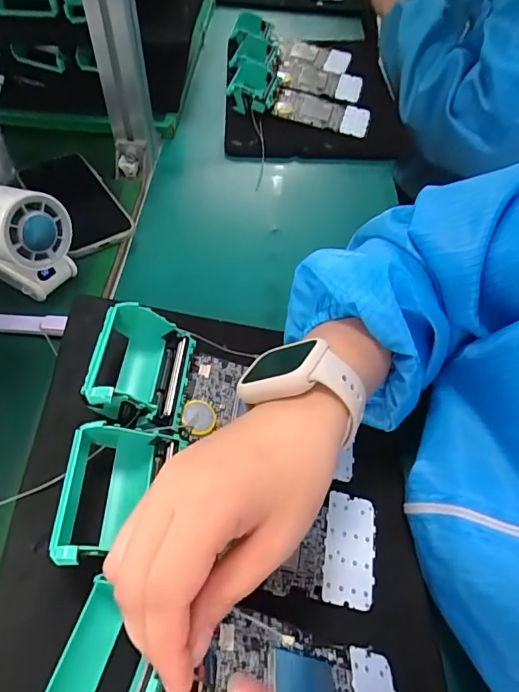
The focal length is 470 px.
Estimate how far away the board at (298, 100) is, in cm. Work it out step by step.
Edges: (229, 82), (368, 126)
Real span ≈ 19.4 cm
Apparent span = √((368 − 229)² + (126 − 82)²) = 146 px
Distance = focal length × real span / apparent span = 470 × 19.4 / 146 = 62.5 cm
